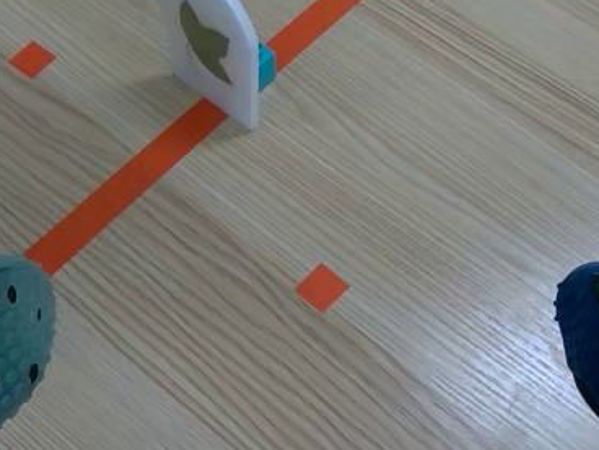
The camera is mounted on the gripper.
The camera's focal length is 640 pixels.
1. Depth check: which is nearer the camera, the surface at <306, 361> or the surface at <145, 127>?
The surface at <306, 361>
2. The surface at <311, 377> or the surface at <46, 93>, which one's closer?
The surface at <311, 377>
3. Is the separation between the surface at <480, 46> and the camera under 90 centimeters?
Yes
